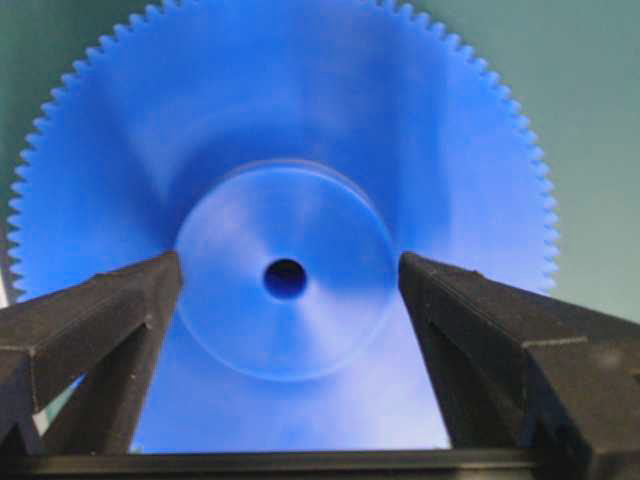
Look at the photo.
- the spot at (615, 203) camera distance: 19.7 cm.
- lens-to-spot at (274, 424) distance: 19.3 cm.
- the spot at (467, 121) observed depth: 17.7 cm.
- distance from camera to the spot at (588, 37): 18.4 cm.
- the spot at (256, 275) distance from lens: 17.7 cm.
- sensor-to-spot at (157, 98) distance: 17.3 cm.
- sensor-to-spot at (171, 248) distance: 18.3 cm.
